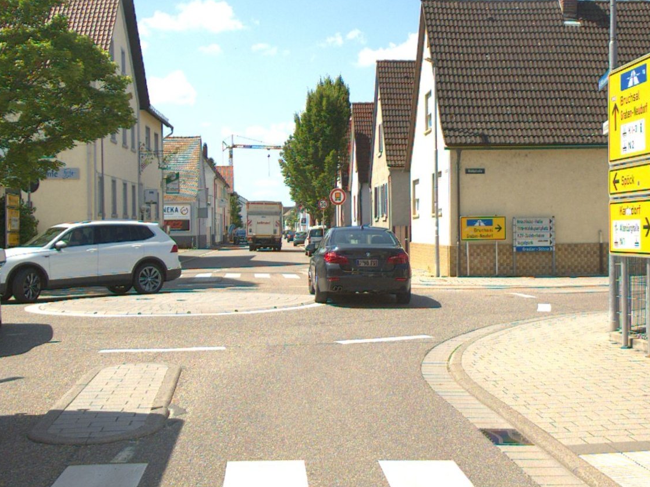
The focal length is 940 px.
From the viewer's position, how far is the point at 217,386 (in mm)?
9159

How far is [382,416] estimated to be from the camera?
7671 millimetres

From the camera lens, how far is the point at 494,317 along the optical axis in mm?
15703

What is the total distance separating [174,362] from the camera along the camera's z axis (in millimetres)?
10891

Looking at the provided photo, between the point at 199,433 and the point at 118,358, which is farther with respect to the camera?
the point at 118,358

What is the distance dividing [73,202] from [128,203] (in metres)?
7.59

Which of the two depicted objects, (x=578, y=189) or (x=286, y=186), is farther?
(x=286, y=186)

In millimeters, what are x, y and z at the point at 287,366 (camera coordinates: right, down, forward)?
(-414, 1298, 10442)

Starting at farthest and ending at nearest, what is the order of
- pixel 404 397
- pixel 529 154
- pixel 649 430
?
pixel 529 154 → pixel 404 397 → pixel 649 430

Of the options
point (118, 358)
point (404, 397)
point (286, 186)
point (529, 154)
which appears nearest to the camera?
point (404, 397)

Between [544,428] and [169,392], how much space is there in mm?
3433

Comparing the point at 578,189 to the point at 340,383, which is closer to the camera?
the point at 340,383

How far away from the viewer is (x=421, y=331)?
14.0 m

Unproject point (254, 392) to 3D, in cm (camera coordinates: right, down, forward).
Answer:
(-66, 133, 882)

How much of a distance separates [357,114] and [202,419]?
51227 millimetres

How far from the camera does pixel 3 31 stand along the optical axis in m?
25.5

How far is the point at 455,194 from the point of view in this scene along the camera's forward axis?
28.3m

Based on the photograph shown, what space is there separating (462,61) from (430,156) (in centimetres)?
327

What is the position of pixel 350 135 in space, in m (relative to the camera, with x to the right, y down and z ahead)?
(1.63, -6.52, 59.49)

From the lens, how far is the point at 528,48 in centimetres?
3080

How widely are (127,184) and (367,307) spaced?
32.9 m

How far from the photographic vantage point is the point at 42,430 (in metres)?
7.16

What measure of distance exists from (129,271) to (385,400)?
1378 cm
